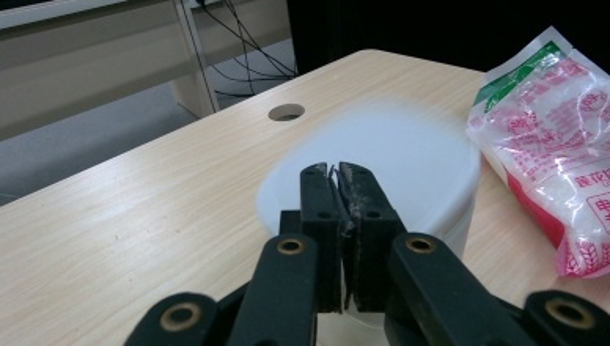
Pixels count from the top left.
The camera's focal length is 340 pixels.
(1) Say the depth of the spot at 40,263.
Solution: 11.4 inches
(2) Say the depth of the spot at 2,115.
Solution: 49.7 inches
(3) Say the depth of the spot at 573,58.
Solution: 11.9 inches
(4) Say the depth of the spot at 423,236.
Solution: 2.9 inches
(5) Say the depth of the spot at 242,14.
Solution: 63.9 inches
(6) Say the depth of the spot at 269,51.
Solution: 70.7 inches
